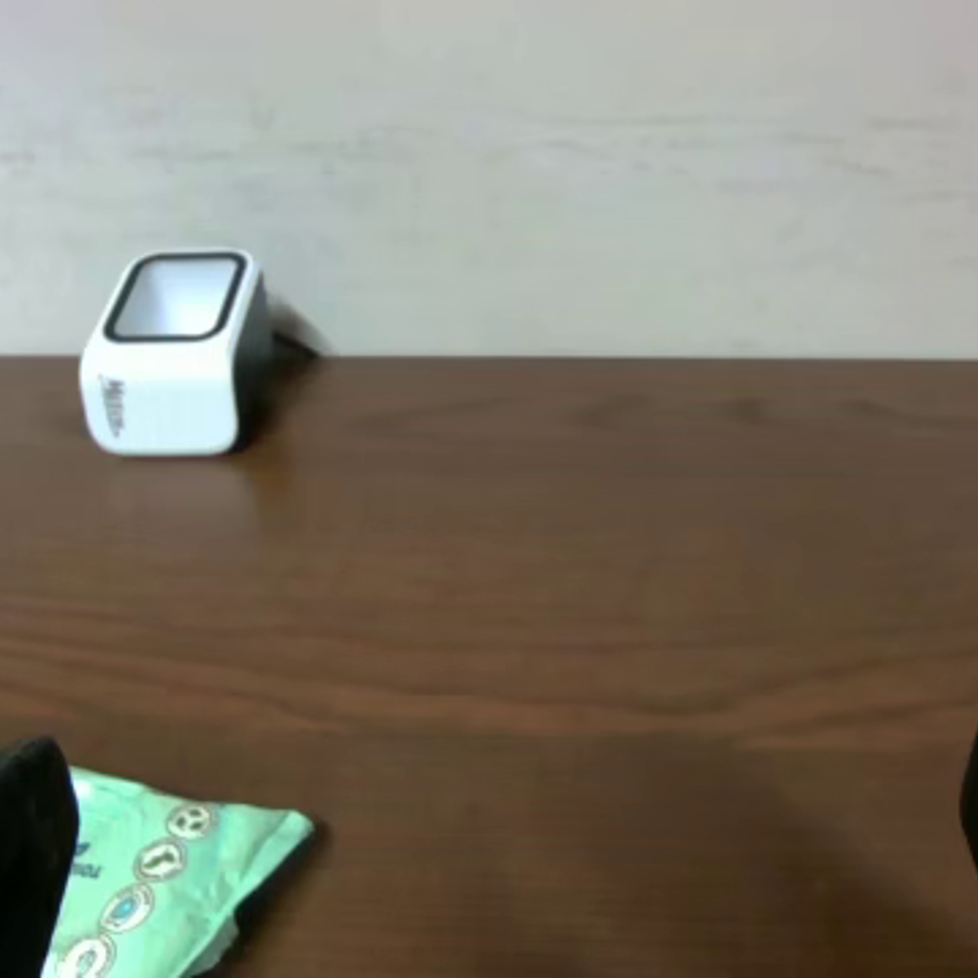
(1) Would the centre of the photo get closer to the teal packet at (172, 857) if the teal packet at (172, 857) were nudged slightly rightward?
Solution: yes
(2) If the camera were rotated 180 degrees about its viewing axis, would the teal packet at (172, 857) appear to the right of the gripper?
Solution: yes
